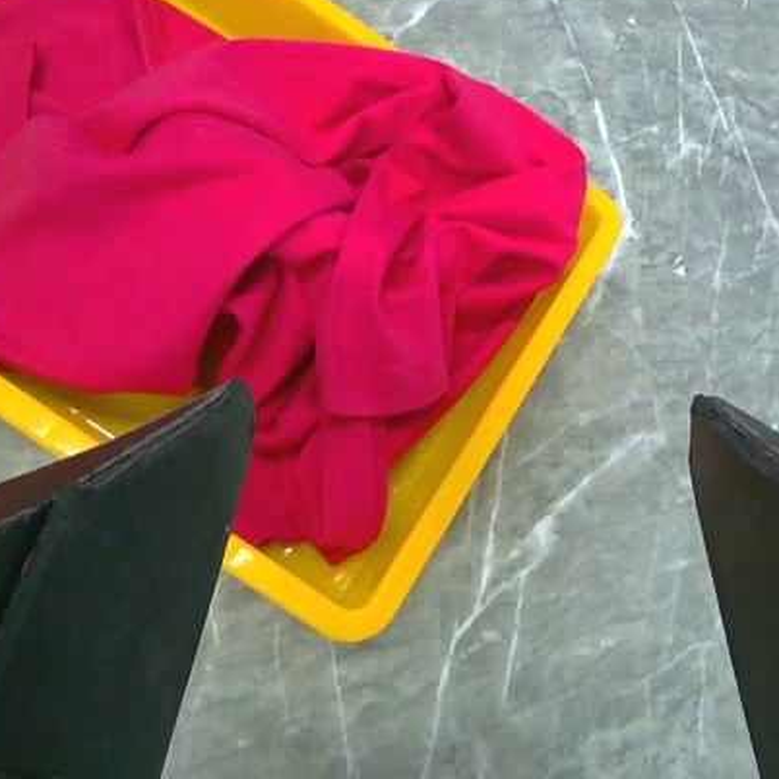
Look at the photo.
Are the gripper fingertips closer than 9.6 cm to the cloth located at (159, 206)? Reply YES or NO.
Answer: NO
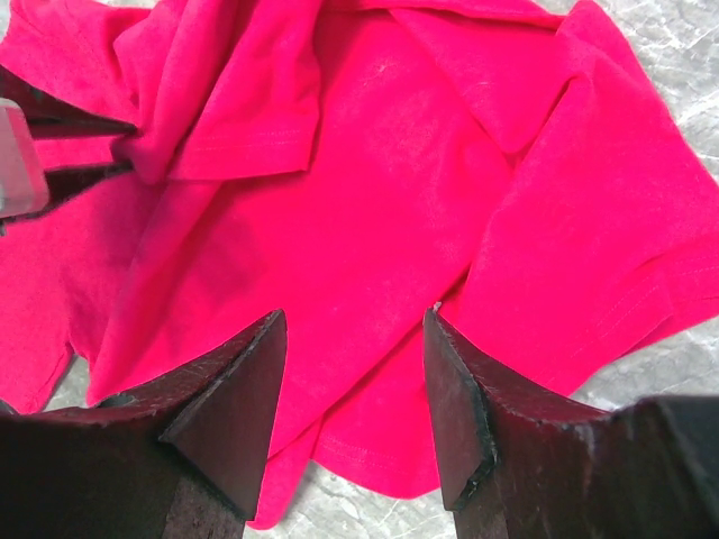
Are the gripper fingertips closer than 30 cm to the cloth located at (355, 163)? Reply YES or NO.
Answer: YES
